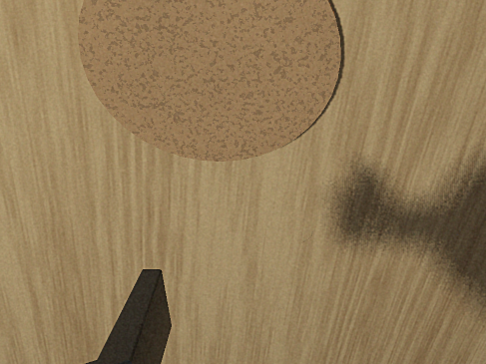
How far must you still advance to be level with the coaster located at <210, 41>? 0.112 meters
Along the approach axis only, how far from the fingertips to the point at <94, 53>? 0.109 meters
Straight-line distance, gripper fingertips to the point at <138, 182>? 0.157 meters
Which way, and how far, should the hand shift sideways to be centered on the coaster located at <210, 41>? left by 0.049 meters
Vertical offset of the coaster located at <210, 41> w.r.t. gripper axis, end-effector frame. up by 0.015 meters
For alignment with the point at <94, 53>, what lateral step should the arm take? left by 0.091 meters
Vertically, in the tool's frame, how far is it from the tool tip's line to the point at <94, 53>? up by 0.011 meters
